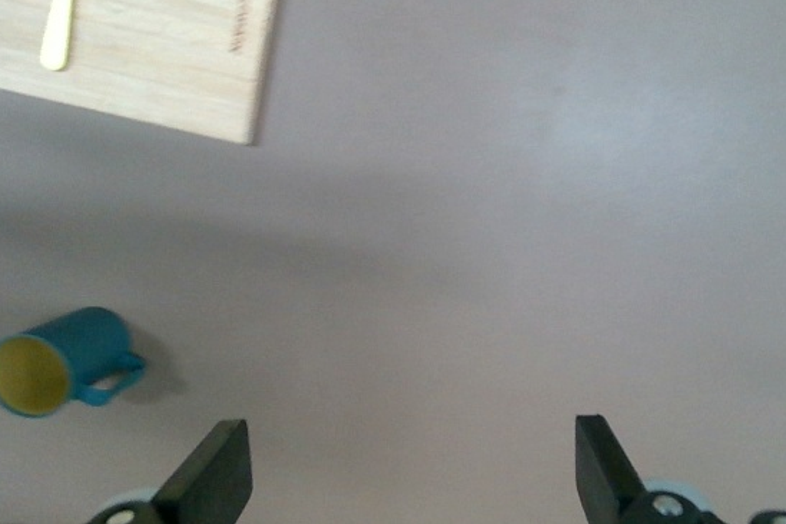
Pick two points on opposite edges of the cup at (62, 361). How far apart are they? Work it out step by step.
Real size ~ 7.7 cm
Edge pixels: (47, 323), (76, 398)
Size in pixels = sqrt((76 - 47)**2 + (398 - 323)**2) = 80 px
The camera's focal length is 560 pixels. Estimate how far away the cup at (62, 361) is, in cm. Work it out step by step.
Distance from the camera = focal length * real size / size in pixels = 560 * 7.7 / 80 = 53.9 cm
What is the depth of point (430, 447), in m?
0.604
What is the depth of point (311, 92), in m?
0.548
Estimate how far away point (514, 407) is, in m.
0.591
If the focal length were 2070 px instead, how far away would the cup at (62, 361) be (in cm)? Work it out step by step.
Distance from the camera = focal length * real size / size in pixels = 2070 * 7.7 / 80 = 199.2 cm
